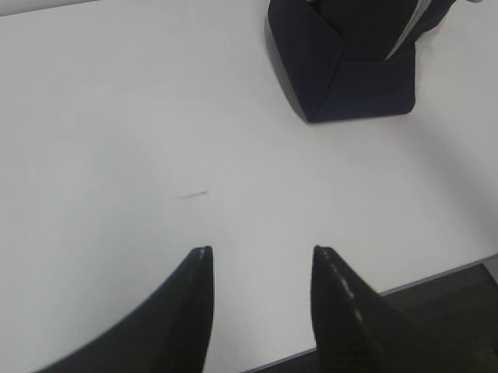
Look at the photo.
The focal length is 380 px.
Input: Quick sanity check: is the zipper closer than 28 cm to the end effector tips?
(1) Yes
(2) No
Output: (2)
